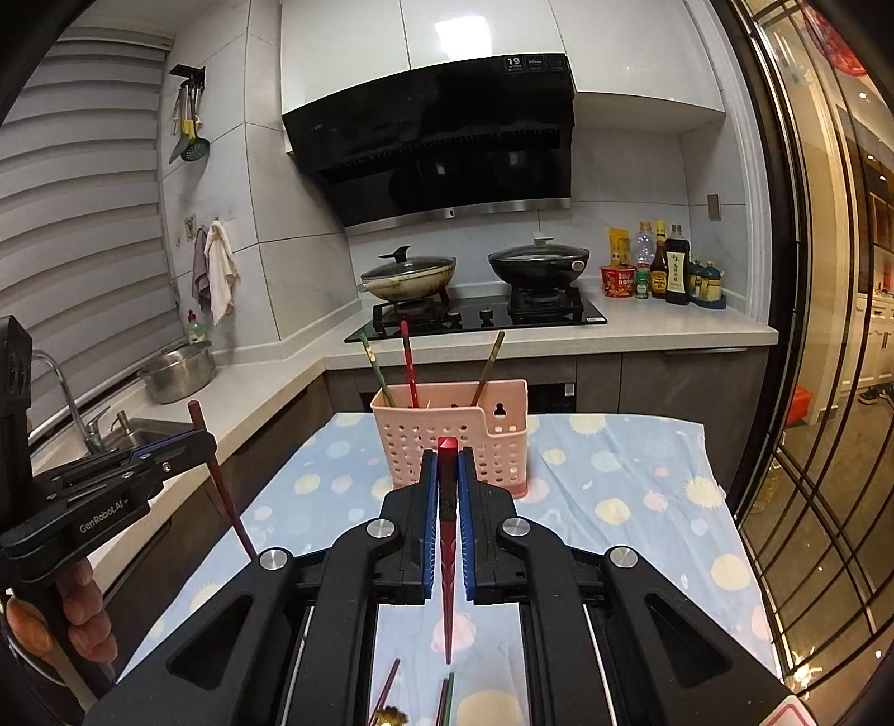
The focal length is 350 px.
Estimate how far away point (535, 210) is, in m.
1.198
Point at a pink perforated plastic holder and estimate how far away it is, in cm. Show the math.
Location: (405, 442)
Opposite edges: (381, 438), (526, 438)
Span in pixels = 526 - 381 = 145 px
Actual span ≈ 17.9 cm
Depth = focal length * actual span / span in pixels = 350 * 17.9 / 145 = 43.2 cm
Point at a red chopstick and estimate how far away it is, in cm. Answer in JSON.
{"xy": [405, 329], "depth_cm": 44.4}
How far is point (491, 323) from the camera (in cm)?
96.7
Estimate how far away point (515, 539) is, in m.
0.068
